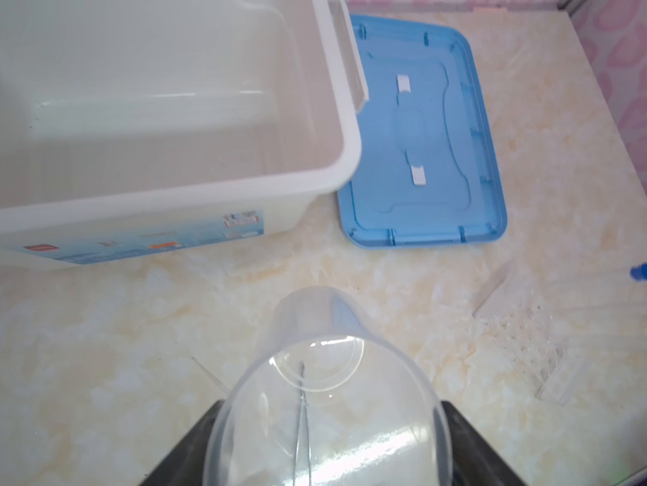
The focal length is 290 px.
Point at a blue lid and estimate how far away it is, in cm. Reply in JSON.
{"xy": [421, 195], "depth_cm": 39.6}
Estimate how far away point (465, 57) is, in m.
0.462
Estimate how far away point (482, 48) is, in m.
0.486
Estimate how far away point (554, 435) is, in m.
0.368
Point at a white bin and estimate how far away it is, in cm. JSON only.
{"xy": [141, 126], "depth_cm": 33.9}
